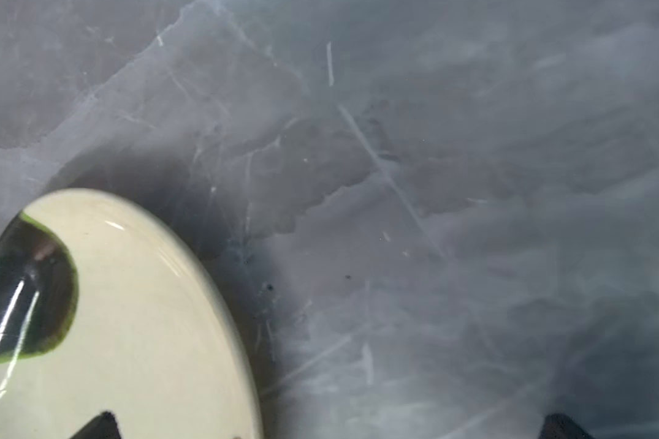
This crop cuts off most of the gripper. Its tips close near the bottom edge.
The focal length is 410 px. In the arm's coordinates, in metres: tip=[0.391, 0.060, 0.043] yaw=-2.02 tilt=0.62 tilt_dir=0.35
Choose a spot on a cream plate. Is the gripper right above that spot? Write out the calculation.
Cream plate: at (106, 330)
Going straight down, the gripper lands at: (378, 378)
Error right in the picture ≈ -0.115 m
Error up in the picture ≈ -0.002 m
Picture right, in the arm's axes = (cos(yaw), sin(yaw)) = (cos(-2.02), sin(-2.02)) = (-0.434, -0.901)
Picture up, in the arm's axes = (-sin(yaw), cos(yaw)) = (0.901, -0.434)
Move = error right × picture right + error up × picture up = -0.115 × (-0.434, -0.901) + (-0.002) × (0.901, -0.434) = (0.048, 0.104) m
Goal = tip + move = (0.391, 0.060) + (0.048, 0.104) = (0.439, 0.164) m
Distance to move = √(0.048² + 0.104²) = 0.115 m
Lined up (within 0.02 m)? 0.115 ≥ 0.02, so no
